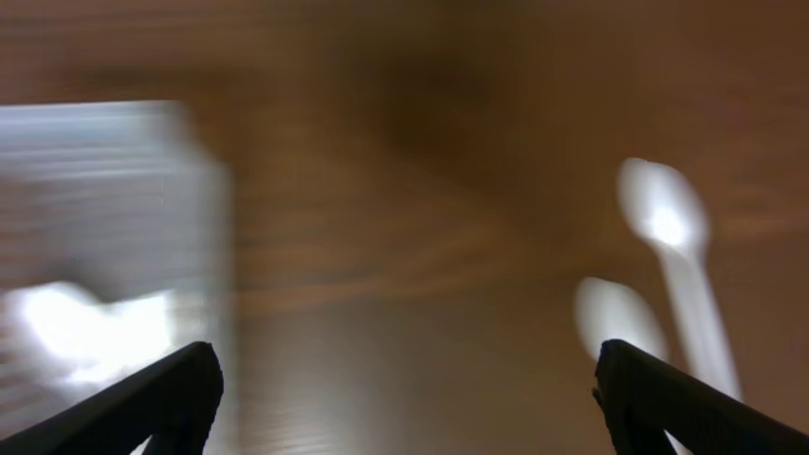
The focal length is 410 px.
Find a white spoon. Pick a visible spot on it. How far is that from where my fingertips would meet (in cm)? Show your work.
Where the fingertips would meet: pixel (399, 376), depth ≈ 9.5 cm
White spoon: pixel (661, 206), depth ≈ 28.2 cm
Forward = object depth - fingertip depth = 28.2 - 9.5 = 18.7 cm
Right of the fingertips ≈ 18.1 cm
Down from the fingertips ≈ -4.8 cm
Straight-line distance = sqrt(forward^2 + right^2 + down^2) = sqrt(18.7^2 + 18.1^2 + (-4.8)^2) = 26.5 cm
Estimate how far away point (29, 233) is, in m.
0.252
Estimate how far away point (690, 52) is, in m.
0.293
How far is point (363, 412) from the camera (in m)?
0.258
